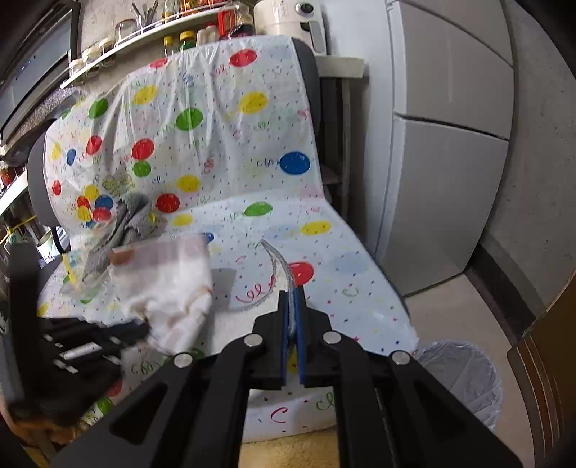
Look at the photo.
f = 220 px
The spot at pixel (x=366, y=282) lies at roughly 23 centimetres from the camera.
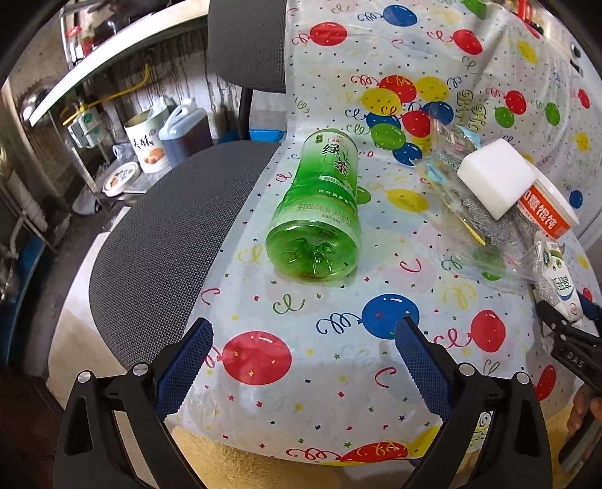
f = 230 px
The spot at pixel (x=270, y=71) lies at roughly 26 centimetres from the camera.
